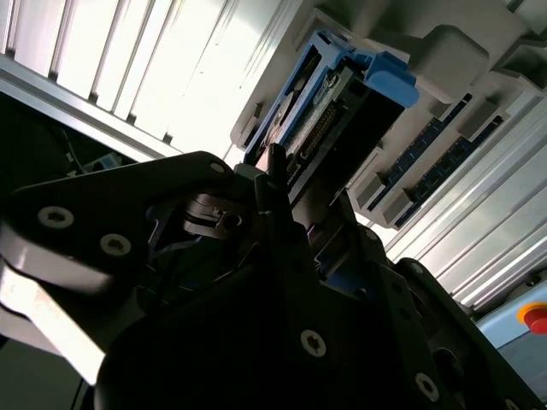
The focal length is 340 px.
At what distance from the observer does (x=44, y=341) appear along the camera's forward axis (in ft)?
0.255

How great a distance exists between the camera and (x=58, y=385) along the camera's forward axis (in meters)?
1.532

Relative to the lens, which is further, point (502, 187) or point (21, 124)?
point (21, 124)

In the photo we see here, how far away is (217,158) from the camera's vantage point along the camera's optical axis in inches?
4.64

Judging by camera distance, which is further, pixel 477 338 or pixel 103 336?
pixel 477 338

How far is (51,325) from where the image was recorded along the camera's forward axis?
0.068 metres

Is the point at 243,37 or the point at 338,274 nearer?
the point at 338,274

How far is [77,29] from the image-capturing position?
0.299m

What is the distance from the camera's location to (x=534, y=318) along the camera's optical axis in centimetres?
38.2

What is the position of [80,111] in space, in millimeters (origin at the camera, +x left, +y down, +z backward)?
(193, -92, -337)

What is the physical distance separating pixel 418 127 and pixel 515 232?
187mm

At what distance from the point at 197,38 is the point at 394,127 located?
7.81 inches

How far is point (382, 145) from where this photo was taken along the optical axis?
0.331 metres

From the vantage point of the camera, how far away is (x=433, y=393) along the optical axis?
67 mm

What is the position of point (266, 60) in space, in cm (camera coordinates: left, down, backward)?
(0.6, -12.9, -30.4)

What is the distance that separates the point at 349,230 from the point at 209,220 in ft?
0.176

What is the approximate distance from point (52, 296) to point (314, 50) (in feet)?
0.630

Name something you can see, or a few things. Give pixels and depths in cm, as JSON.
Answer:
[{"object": "holder", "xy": [453, 43], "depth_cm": 15.9}, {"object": "disk", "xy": [342, 102], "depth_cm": 13.2}]
